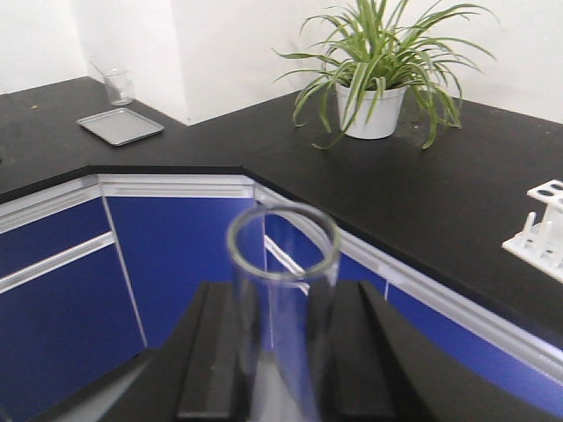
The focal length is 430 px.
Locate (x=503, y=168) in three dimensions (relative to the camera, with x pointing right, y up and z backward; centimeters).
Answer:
(47.1, 6.1, -92.9)

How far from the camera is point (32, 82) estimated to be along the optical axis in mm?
1511

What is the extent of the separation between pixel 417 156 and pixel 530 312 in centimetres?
47.1

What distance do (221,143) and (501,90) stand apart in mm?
787

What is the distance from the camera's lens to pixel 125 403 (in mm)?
75

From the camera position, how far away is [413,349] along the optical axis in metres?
0.087

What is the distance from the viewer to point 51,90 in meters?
1.481

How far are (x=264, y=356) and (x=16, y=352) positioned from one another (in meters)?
1.218

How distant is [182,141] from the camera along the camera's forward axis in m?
1.102

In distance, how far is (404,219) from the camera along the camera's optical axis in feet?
2.559

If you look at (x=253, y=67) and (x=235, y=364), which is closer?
(x=235, y=364)

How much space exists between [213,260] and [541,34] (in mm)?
1010

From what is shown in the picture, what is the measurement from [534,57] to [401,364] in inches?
50.11

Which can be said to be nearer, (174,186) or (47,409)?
(174,186)

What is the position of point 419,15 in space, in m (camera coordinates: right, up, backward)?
(0.408, 0.540, -1.298)

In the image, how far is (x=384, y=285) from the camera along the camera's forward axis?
2.628 feet

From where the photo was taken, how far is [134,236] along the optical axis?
1.134 m

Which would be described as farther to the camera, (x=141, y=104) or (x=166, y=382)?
(x=141, y=104)

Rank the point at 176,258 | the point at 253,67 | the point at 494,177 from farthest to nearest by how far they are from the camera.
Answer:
the point at 253,67
the point at 176,258
the point at 494,177

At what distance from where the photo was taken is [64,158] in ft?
3.381

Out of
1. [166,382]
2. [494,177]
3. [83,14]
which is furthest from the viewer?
[83,14]

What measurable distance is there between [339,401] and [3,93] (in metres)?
1.720

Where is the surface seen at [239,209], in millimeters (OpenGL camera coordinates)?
(-101, -31, -1050)
